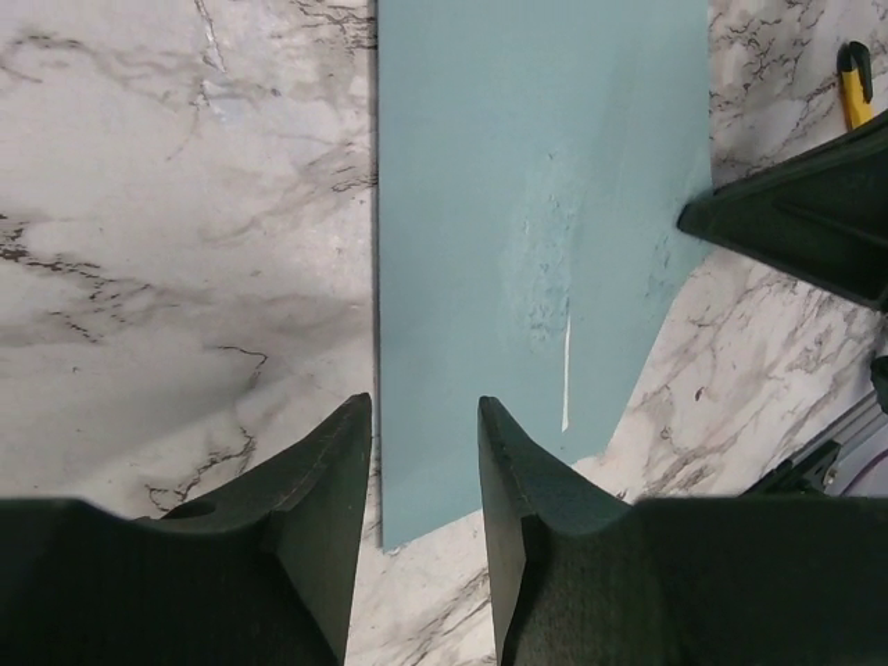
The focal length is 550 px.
Q1. How far away does the yellow utility knife sit from the point where this was shot?
A1. 28.1 cm.

Q2. The yellow utility knife, left of the hand or right of it?
A2. Right.

